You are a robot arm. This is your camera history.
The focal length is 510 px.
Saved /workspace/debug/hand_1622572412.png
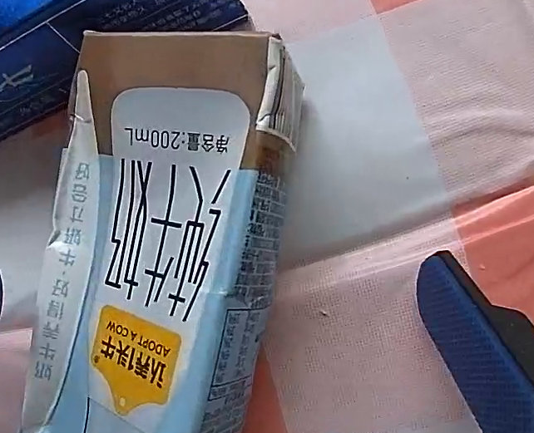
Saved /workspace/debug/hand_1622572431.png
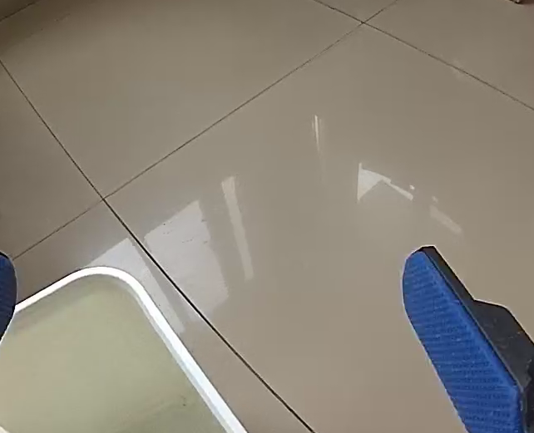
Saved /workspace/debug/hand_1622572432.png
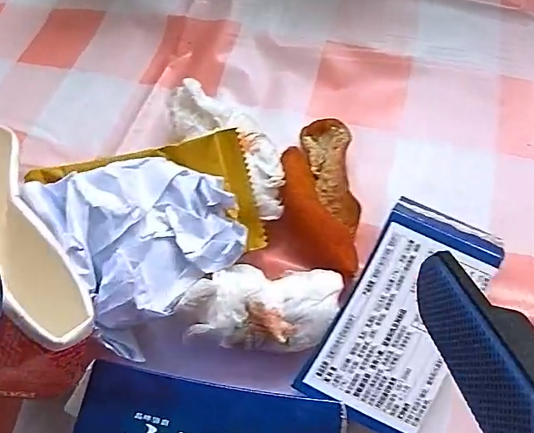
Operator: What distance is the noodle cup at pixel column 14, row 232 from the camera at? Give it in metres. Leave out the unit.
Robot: 0.171
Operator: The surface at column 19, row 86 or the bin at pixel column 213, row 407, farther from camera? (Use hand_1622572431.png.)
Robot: surface at column 19, row 86
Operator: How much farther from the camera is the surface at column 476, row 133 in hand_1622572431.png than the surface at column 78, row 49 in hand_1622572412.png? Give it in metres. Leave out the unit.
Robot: 0.629
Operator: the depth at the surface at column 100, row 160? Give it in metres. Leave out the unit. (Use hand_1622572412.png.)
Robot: 0.115
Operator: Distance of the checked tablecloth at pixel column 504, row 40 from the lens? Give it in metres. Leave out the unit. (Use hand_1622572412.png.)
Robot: 0.126
